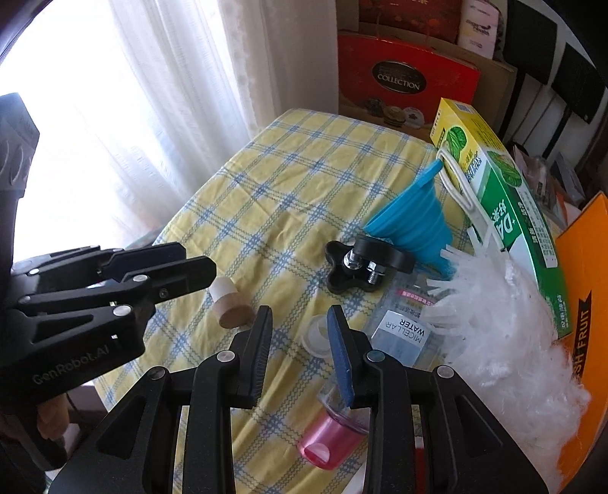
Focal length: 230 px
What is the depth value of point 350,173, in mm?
198 millimetres
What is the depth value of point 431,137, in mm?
209 millimetres
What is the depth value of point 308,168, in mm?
207 millimetres
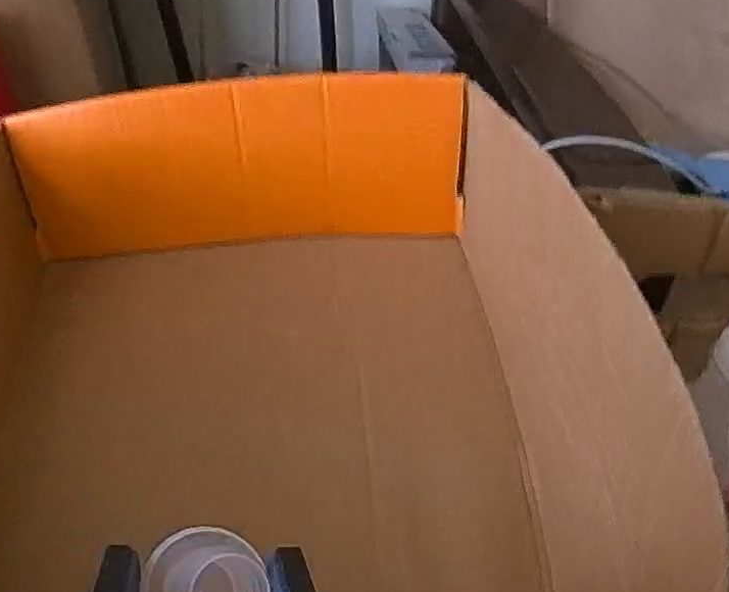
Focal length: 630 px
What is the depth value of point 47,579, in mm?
197 millimetres
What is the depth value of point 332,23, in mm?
937 millimetres
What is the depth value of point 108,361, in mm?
276 millimetres
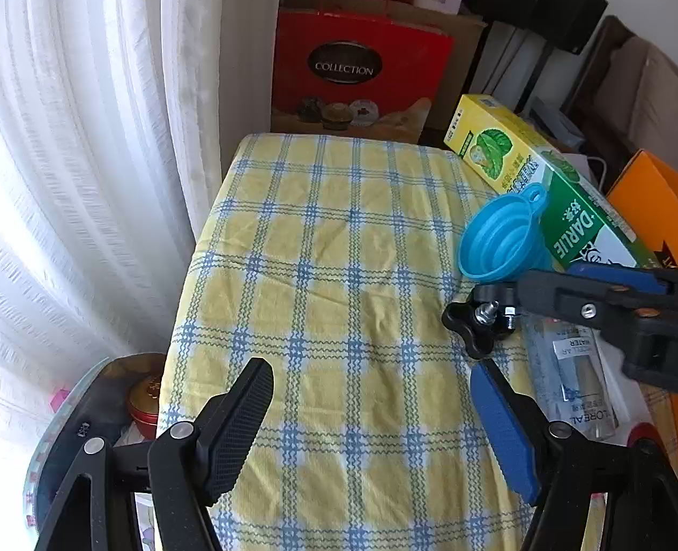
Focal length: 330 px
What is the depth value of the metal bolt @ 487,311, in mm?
168 millimetres
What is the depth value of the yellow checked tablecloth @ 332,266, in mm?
196 millimetres
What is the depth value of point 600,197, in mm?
192 millimetres
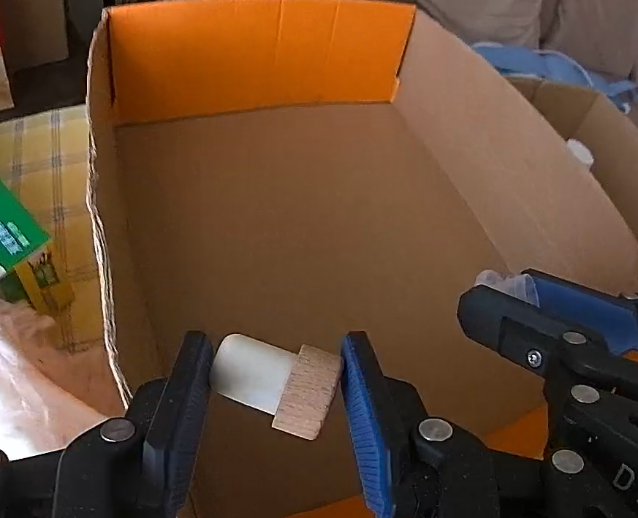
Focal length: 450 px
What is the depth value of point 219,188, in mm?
281 millimetres
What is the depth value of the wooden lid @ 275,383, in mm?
111 millimetres
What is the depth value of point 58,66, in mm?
588 millimetres
